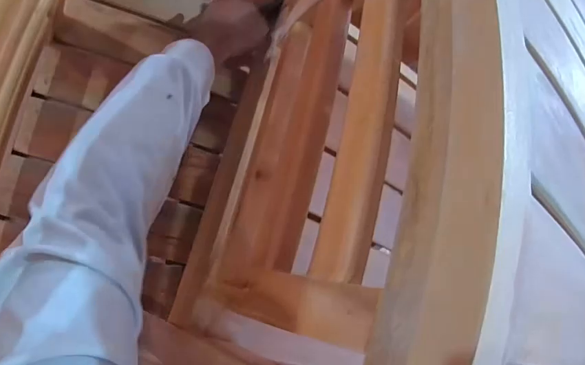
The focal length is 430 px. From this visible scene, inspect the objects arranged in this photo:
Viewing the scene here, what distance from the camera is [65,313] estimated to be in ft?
0.630

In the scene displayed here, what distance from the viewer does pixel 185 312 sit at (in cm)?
39.9

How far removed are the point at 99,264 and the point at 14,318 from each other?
6.0 cm

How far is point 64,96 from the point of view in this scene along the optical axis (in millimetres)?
476

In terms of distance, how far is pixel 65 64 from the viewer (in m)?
0.479

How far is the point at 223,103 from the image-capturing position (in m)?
0.609

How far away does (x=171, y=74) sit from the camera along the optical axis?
1.151ft

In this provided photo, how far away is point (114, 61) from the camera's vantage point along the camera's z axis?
1.710ft

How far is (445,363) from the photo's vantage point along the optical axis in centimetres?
13.8

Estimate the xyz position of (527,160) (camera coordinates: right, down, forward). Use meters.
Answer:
(0.108, -0.011, 0.171)

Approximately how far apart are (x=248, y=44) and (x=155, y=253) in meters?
0.291

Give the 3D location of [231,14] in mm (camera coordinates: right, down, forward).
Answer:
(-64, -194, 459)

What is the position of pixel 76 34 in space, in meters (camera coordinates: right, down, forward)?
(-0.277, -0.201, 0.484)

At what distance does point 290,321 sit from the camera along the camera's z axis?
25.4 centimetres
